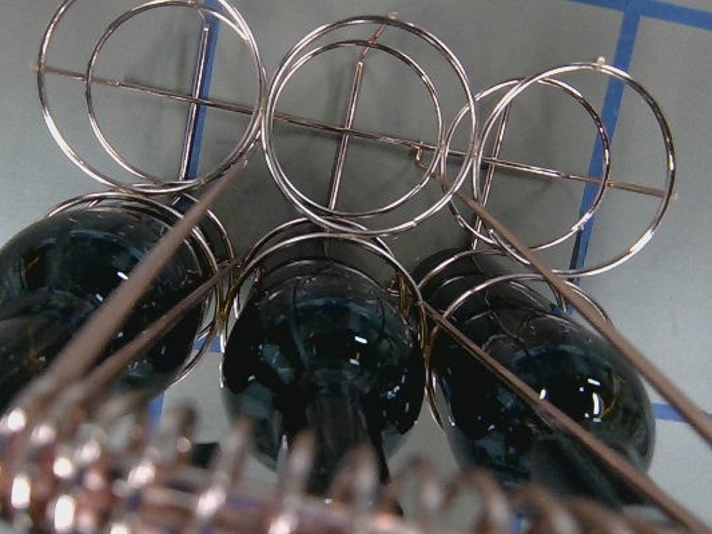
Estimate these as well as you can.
how much to move the arm left or right and up or down so it lines up with the bottle at <55, 271>
Write numbers in words.
Answer:
Ten centimetres left, then four centimetres up
Suppose you drive the end effector forward by 7 centimetres. Would you still come up short of the bottle at <55, 271>?
Answer:
Nope
